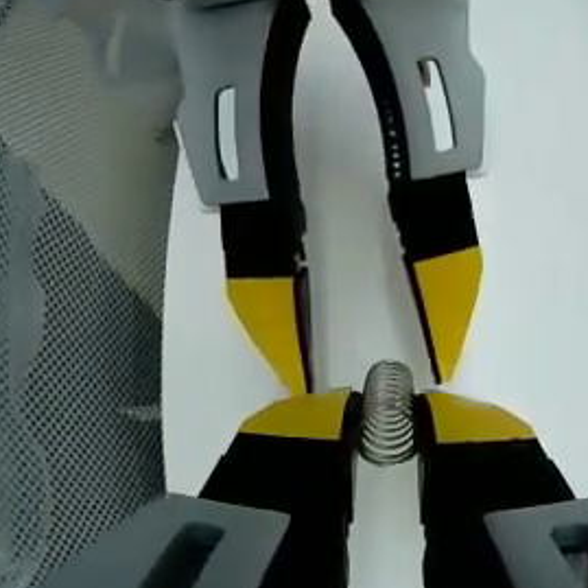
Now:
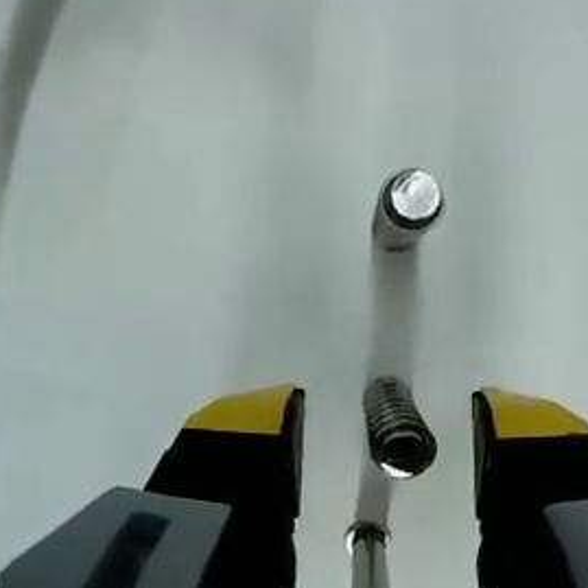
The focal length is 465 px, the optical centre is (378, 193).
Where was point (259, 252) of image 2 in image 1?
out of view
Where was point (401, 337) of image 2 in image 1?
out of view
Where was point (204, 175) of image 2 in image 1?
[537, 241]
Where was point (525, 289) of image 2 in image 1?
out of view
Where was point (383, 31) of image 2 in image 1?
out of view
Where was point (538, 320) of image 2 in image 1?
out of view
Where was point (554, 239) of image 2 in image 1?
out of view
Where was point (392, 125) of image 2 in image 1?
out of view
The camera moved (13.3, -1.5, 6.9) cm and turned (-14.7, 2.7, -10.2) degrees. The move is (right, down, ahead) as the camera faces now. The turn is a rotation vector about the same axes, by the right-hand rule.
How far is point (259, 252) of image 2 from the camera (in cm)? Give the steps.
In image 1: out of view, so can't triangulate
Depth ≈ 15.7 cm
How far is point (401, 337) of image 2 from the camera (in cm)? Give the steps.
In image 1: out of view, so can't triangulate
Depth ≈ 15.3 cm
